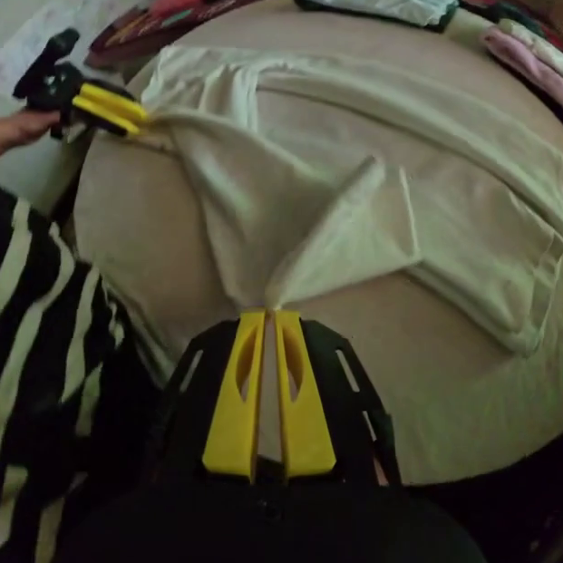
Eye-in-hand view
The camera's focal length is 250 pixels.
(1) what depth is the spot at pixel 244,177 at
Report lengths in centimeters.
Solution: 22 cm
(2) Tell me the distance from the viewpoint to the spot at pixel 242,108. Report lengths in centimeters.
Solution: 25 cm
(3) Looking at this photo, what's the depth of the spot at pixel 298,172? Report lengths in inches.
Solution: 8 in
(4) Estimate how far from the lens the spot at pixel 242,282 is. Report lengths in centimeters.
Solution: 19 cm
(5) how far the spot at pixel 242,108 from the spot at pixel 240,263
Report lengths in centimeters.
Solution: 19 cm
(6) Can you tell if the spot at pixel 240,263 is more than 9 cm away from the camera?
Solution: yes
